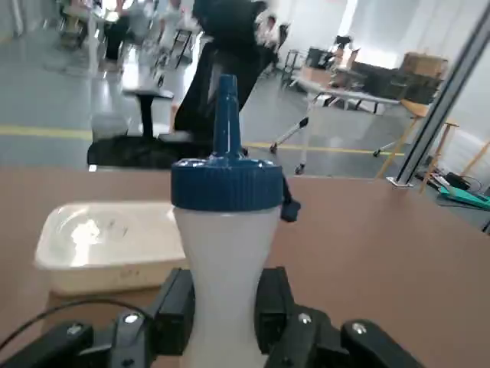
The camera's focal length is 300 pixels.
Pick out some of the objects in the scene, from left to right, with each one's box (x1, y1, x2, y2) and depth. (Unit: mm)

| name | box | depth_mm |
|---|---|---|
| white rectangular dish | [35, 202, 187, 295] | 347 |
| black office chair | [87, 0, 300, 222] | 1225 |
| white folding table | [270, 76, 400, 175] | 2323 |
| black office chair | [278, 24, 289, 51] | 6321 |
| cardboard box | [301, 66, 332, 87] | 2414 |
| wooden stool | [375, 100, 457, 179] | 2404 |
| cardboard box | [400, 52, 448, 78] | 2751 |

